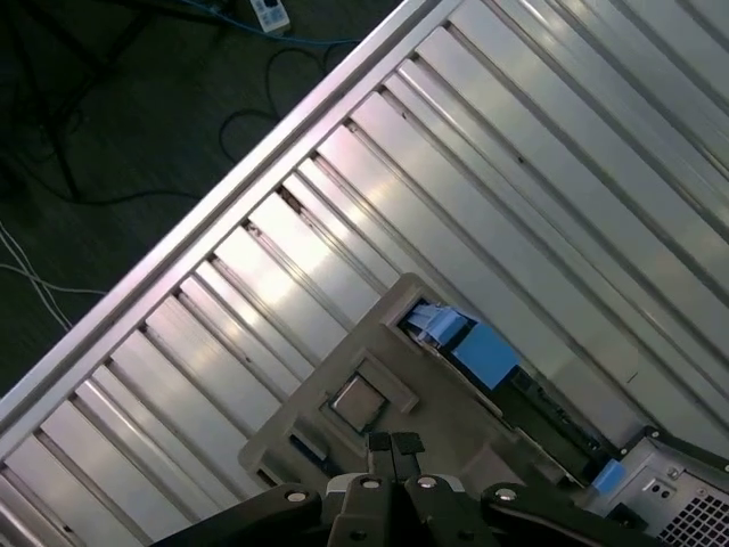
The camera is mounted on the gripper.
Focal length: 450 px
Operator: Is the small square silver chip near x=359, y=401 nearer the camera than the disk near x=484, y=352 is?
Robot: Nope
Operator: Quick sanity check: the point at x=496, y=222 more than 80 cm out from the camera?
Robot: Nope
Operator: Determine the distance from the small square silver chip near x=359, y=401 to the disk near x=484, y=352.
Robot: Looks like 16.5 cm.
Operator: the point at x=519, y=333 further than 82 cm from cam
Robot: Nope
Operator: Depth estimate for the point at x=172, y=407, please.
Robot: That's 36.8 cm.
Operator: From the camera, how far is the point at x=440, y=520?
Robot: Estimated at 9.8 cm.
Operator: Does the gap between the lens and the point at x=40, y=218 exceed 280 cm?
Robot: Nope
